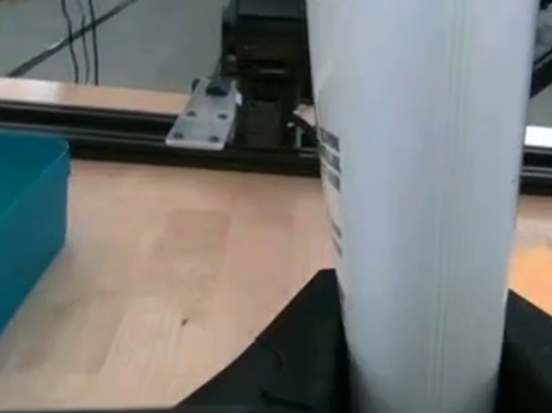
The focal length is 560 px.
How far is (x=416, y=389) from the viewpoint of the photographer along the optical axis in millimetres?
69

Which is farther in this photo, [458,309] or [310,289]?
[310,289]

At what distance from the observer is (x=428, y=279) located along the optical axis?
0.212 feet

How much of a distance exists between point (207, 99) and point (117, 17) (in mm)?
3875

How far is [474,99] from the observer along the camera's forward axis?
0.190 ft

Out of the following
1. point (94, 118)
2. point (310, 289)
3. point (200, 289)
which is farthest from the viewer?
point (94, 118)

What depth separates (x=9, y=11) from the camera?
13.551ft

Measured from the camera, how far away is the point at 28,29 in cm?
374.8

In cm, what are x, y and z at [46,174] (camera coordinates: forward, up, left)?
(33.6, 1.8, 13.0)

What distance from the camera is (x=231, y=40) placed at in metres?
0.446

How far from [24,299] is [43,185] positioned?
6.7 cm

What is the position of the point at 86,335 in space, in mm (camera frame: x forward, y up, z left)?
(320, -71, 103)

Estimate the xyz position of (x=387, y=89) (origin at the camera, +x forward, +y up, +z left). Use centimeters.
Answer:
(6.0, 1.3, -1.2)

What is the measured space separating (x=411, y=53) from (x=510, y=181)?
0.79 inches

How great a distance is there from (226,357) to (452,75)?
272 mm

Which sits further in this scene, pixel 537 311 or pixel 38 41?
pixel 38 41

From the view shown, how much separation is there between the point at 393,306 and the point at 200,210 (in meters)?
0.375

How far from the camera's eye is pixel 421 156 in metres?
0.061

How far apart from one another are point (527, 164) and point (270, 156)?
0.252 meters

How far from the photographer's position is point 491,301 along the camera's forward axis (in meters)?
0.067

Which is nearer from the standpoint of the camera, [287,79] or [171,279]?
[171,279]

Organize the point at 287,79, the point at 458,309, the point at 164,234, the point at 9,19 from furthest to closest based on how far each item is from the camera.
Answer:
the point at 9,19 > the point at 287,79 > the point at 164,234 > the point at 458,309

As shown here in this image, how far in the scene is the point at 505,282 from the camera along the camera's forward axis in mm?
68
